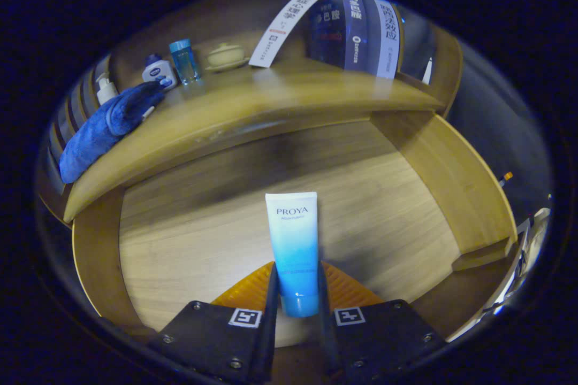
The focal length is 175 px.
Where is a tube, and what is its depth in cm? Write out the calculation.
Position in the image: (294, 240)
Opposite edges: (273, 255), (318, 254)
Apparent span = sqrt((318 - 273)^2 + (255 - 254)^2) = 45 px
True span: about 3.3 cm
Distance = focal length * true span / apparent span = 175 * 3.3 / 45 = 12.8 cm
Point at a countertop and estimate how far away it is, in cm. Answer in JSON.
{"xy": [252, 107], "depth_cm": 11.1}
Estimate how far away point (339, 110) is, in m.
0.114
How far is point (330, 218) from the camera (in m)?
0.184
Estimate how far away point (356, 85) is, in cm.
14.1
